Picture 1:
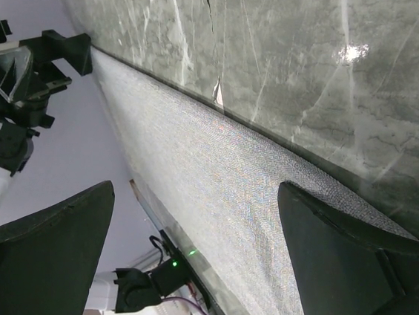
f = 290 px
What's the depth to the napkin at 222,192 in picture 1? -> around 9.2 inches
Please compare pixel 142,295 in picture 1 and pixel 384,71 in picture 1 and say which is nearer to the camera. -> pixel 384,71 in picture 1
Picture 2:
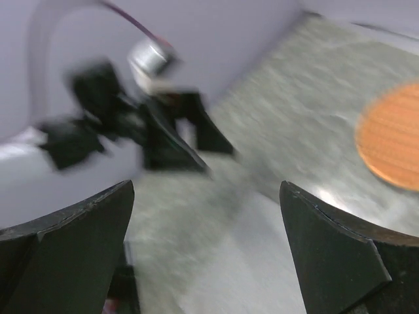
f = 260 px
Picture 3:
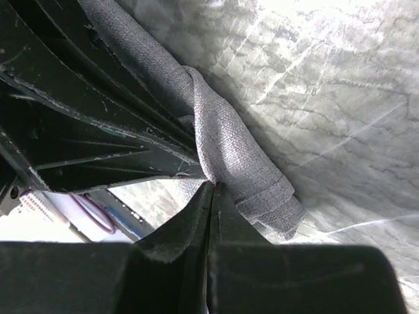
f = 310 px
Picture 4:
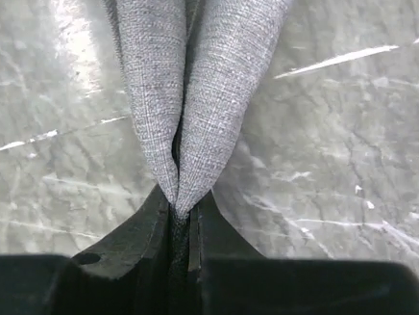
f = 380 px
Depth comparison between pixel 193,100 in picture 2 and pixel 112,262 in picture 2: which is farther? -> pixel 193,100 in picture 2
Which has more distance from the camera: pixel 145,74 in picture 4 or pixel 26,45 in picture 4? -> pixel 26,45 in picture 4
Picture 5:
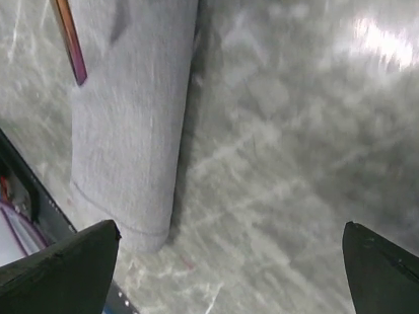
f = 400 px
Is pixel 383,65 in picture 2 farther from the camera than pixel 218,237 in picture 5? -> yes
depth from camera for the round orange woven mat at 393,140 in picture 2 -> around 14.4 inches
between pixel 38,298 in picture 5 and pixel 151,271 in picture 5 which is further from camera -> pixel 151,271 in picture 5
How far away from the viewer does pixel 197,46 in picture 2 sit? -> around 24.6 inches
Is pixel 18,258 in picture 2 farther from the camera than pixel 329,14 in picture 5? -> no
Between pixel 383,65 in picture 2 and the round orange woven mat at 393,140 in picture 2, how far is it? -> around 6.2 inches
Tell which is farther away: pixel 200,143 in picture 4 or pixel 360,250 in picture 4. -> pixel 360,250 in picture 4
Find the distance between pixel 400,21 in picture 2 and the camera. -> around 16.7 inches
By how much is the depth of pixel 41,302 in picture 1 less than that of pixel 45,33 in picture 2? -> 15.9 inches
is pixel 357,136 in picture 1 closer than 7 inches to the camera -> yes
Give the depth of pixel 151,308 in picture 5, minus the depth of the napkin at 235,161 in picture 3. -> 8.2 inches
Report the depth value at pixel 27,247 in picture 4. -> around 8.4 inches
